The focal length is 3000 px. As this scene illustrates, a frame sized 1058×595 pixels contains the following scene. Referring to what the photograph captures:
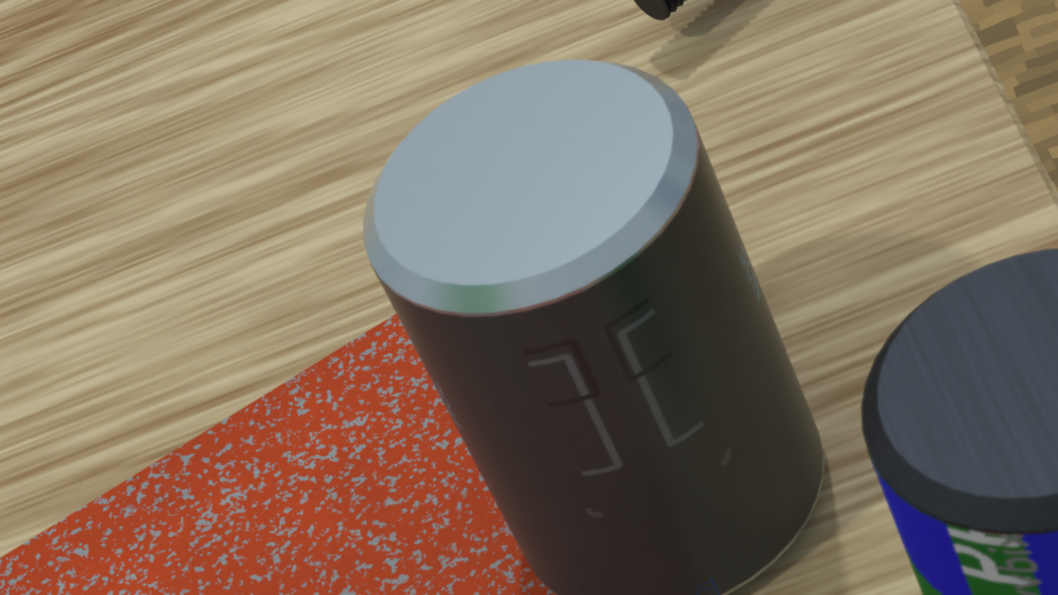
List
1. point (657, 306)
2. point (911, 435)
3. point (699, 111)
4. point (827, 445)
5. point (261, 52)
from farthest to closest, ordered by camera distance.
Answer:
1. point (261, 52)
2. point (699, 111)
3. point (827, 445)
4. point (657, 306)
5. point (911, 435)

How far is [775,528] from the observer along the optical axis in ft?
2.183

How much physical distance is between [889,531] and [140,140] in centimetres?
28.8

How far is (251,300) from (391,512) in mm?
97

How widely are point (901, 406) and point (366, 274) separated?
0.932ft

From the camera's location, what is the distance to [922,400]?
20.77 inches

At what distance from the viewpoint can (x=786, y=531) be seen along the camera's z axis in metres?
0.668

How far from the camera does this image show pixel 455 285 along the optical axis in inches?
23.89

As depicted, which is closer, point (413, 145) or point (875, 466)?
point (875, 466)

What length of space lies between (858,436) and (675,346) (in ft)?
0.291

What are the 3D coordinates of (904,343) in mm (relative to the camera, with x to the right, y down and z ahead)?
(68, 8, 538)

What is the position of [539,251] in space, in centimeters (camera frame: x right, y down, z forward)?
(0.2, -0.9, 60.5)

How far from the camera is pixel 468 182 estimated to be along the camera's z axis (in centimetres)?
62.7

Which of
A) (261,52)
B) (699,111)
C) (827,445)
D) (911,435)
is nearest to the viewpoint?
(911,435)

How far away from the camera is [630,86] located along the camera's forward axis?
0.632 m

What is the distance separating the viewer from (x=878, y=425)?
0.528 metres

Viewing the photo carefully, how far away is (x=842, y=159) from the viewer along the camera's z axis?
760 mm

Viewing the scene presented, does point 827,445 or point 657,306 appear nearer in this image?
point 657,306

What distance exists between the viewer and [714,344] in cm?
62.9

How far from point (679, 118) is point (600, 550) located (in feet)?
0.328

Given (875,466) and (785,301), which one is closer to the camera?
(875,466)

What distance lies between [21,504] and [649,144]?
0.773ft

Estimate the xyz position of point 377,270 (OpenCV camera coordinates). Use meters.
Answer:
(-0.032, -0.006, 0.623)
